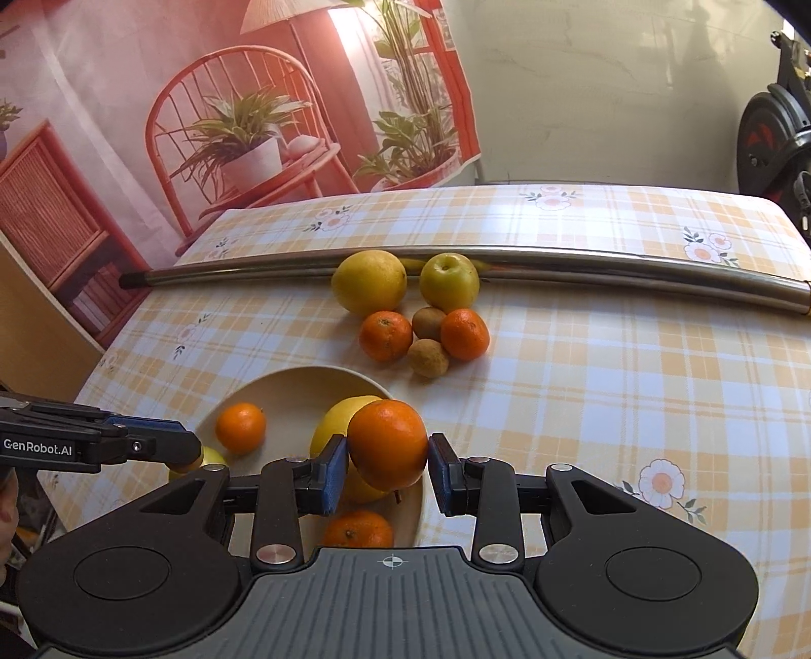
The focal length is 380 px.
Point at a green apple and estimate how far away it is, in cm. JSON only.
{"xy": [449, 278], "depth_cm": 27.0}
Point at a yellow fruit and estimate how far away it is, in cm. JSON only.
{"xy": [370, 280], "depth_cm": 28.9}
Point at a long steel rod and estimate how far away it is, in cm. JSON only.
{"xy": [527, 264], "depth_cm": 28.1}
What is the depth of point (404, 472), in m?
0.13
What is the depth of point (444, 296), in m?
0.27
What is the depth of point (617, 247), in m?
0.29
